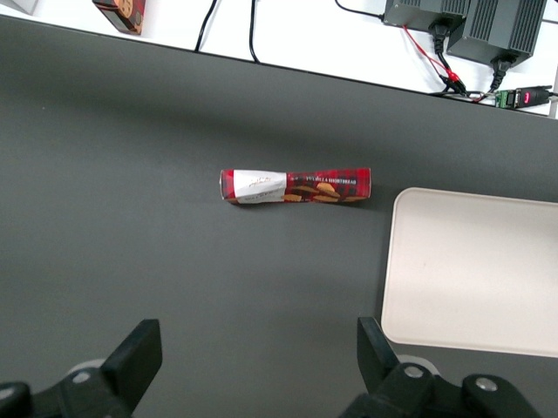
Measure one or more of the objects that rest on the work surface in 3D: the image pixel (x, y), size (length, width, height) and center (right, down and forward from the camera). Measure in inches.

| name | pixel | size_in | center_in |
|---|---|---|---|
| red cookie package | [237, 186] | [8.2, 1.9, 4.4] | [0.9, -1.3, 20.4] |

